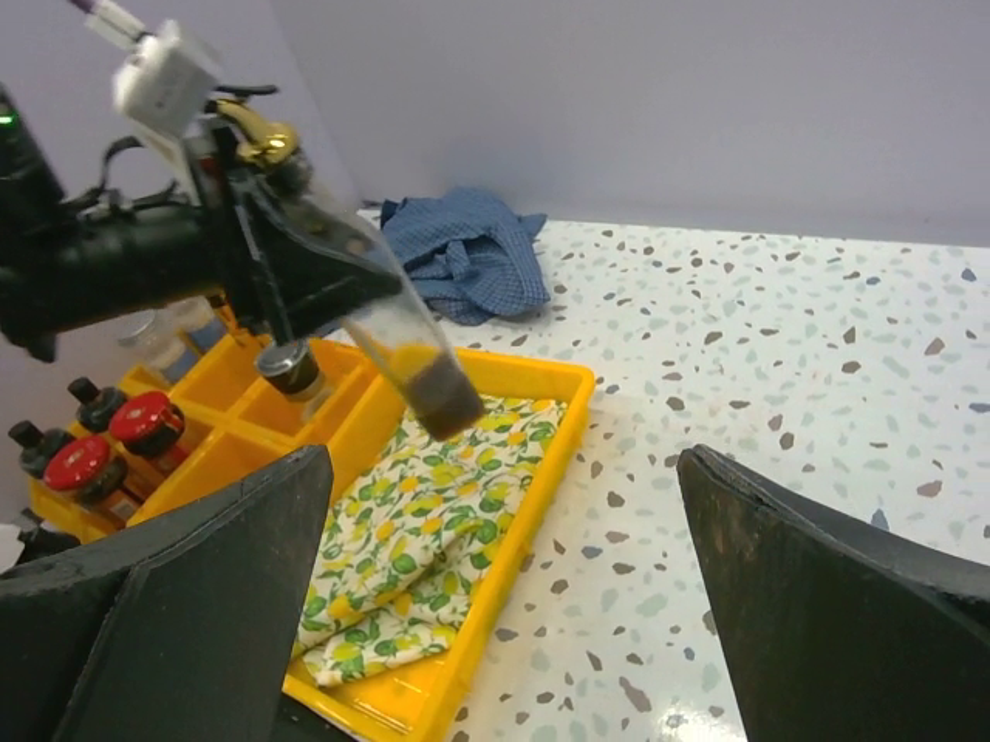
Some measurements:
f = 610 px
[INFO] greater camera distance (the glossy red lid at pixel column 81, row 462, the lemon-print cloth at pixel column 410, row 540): the glossy red lid
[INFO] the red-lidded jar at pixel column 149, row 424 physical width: 0.09 m
